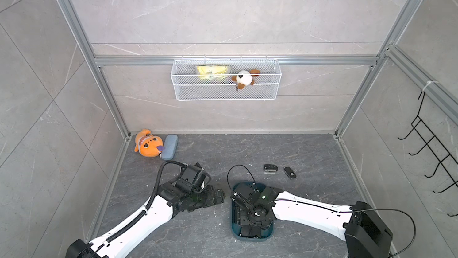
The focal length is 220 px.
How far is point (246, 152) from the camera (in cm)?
115.4
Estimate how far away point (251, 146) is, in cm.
117.9
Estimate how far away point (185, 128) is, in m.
1.262
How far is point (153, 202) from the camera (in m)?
0.539
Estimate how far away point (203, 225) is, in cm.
90.4
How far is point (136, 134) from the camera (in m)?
1.179
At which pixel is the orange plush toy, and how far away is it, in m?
(147, 144), 1.070 m
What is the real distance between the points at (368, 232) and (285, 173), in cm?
57.7
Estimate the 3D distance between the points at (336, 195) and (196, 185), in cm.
68.9
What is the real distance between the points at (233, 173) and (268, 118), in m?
0.368
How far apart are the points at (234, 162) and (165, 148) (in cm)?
35.3
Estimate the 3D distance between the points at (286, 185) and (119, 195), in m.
0.755
